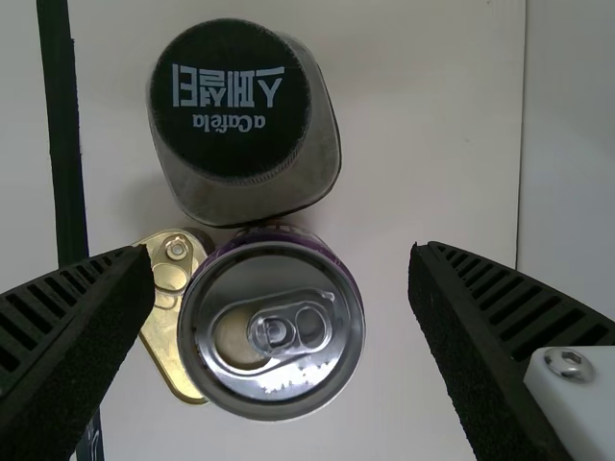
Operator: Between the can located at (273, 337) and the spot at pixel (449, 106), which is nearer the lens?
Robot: The can located at (273, 337).
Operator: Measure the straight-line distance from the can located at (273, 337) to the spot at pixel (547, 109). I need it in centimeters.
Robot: 24.3cm.
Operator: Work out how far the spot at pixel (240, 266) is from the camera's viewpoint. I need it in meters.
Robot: 0.109m.
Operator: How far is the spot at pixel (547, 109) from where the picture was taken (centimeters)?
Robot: 24.6cm.
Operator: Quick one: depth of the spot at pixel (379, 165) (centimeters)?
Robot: 26.1cm.
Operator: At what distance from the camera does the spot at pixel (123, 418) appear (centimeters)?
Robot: 26.3cm.
